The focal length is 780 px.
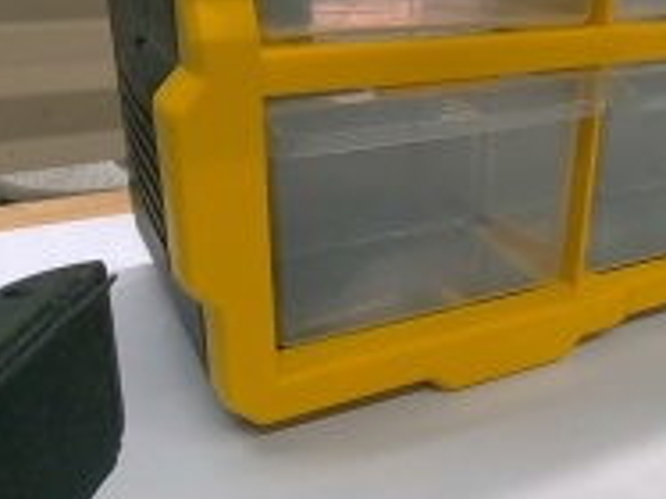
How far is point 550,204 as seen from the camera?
10.71 inches

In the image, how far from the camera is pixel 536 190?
0.267 metres

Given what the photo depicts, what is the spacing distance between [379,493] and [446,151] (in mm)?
107

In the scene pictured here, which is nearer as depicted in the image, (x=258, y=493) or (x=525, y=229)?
(x=258, y=493)

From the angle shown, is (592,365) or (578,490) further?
(592,365)

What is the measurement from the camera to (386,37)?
220 millimetres

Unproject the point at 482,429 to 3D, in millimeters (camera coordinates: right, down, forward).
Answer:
(49, 59, 250)

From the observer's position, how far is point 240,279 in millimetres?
219

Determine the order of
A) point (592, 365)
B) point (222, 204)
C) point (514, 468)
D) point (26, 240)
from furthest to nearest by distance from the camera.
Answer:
point (26, 240)
point (592, 365)
point (514, 468)
point (222, 204)

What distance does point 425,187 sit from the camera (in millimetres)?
249

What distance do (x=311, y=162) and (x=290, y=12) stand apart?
4.4 centimetres

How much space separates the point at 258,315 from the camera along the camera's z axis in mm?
226

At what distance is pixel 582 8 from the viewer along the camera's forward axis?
9.63 inches

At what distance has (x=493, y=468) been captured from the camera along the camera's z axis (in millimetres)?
232

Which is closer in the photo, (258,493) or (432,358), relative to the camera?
(258,493)

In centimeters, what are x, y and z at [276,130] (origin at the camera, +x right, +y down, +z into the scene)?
(-1.5, -3.2, 20.7)

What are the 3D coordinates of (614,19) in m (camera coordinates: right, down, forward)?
(0.094, -0.076, 0.249)

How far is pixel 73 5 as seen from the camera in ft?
4.280

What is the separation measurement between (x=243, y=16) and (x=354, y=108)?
0.132 feet

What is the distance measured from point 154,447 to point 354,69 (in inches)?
5.17

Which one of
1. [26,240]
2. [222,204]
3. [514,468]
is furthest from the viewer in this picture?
[26,240]

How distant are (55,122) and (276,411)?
4.060ft

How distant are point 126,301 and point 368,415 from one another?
0.423ft
